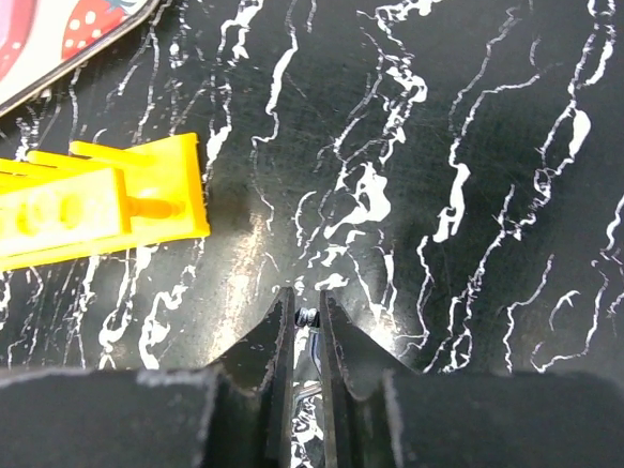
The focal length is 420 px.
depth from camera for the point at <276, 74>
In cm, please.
30.6 centimetres

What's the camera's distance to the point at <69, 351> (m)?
0.359 metres

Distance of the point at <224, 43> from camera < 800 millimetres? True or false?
true

